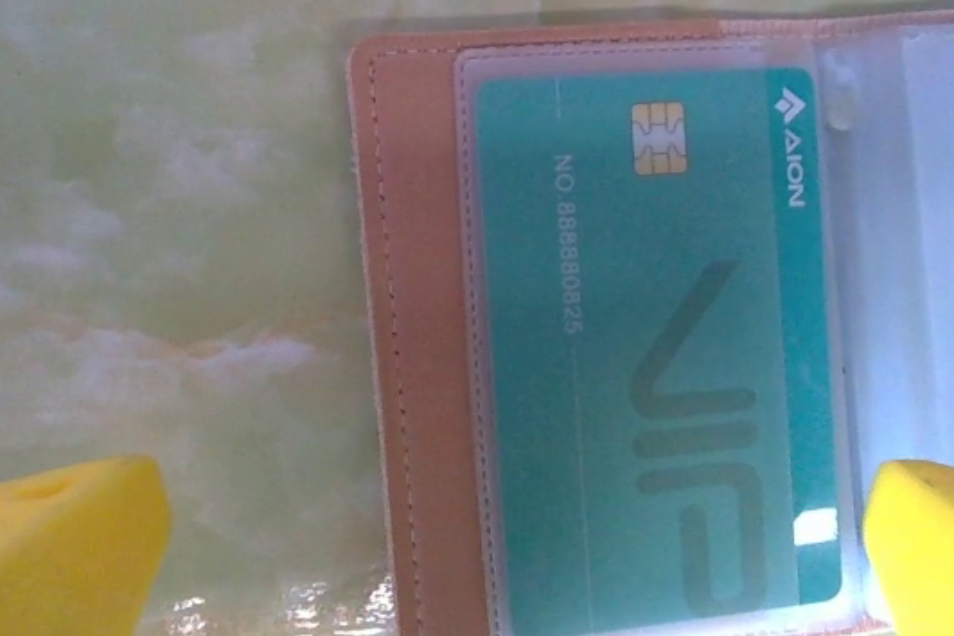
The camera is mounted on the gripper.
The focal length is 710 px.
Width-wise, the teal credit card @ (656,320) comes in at 54mm.
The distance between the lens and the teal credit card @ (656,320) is 109mm.
